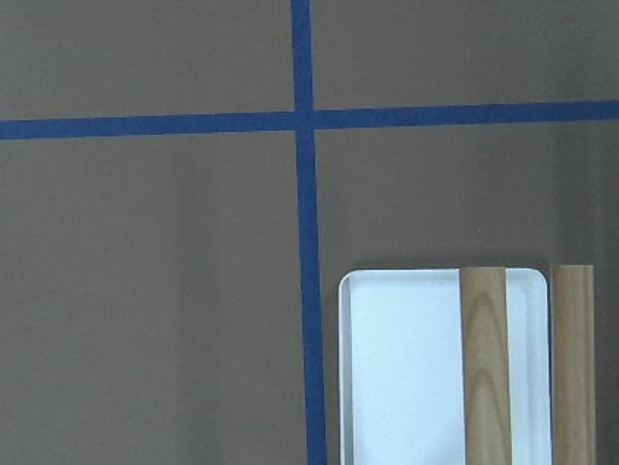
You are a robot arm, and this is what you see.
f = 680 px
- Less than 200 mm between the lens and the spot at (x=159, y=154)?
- No.
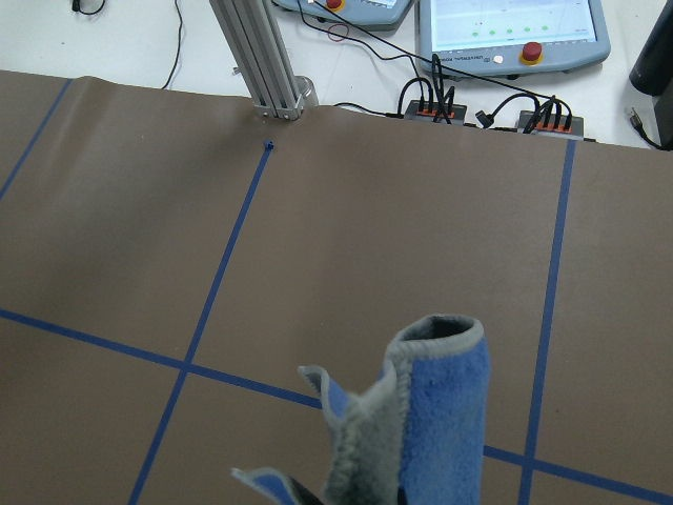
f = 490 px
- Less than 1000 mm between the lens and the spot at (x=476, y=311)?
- Yes.
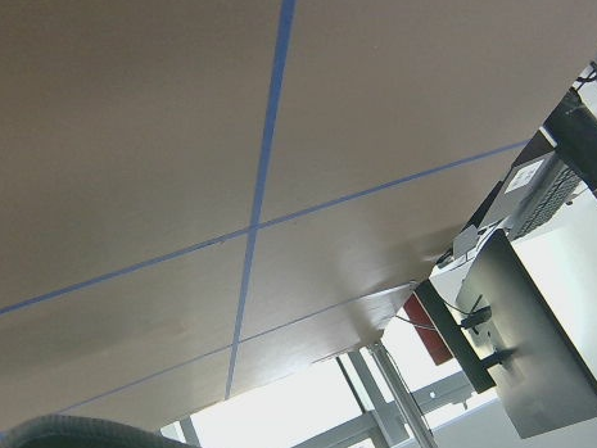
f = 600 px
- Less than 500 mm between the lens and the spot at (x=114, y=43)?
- Yes.
